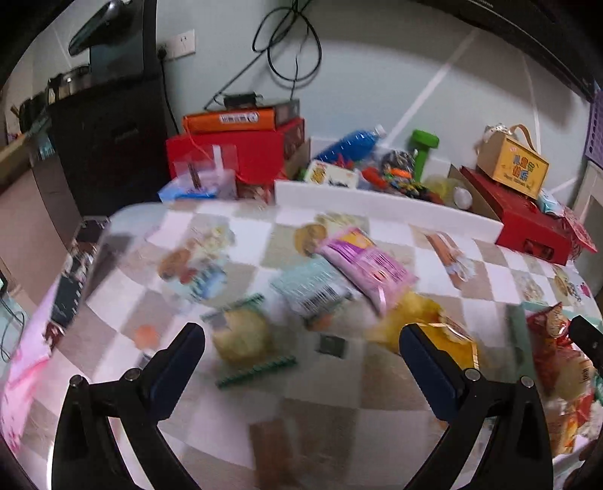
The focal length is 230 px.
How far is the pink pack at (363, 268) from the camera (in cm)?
23.5
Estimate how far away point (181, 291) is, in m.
0.232
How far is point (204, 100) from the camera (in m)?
0.526
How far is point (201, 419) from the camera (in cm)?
13.9
